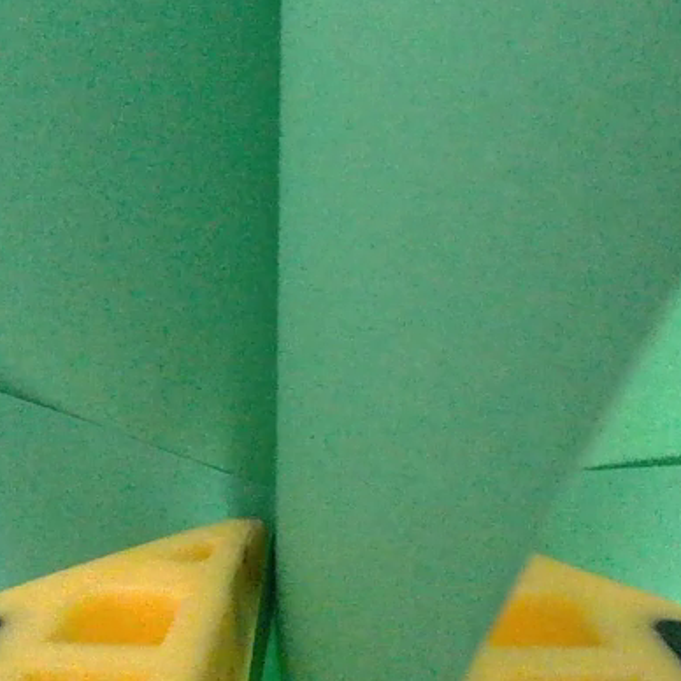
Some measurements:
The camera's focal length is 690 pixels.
**Question:** How far to the side of the end effector does the green paper at pixel column 35, row 492 lie?
**Answer:** Left: 3.5 centimetres

**Question:** How far above or below the gripper's pointing line does the green paper at pixel column 35, row 492 sit in the in-hand camera?
**Answer:** Up: 1.1 centimetres

**Question:** Say the depth of the green paper at pixel column 35, row 492.
**Answer:** About 8.3 centimetres

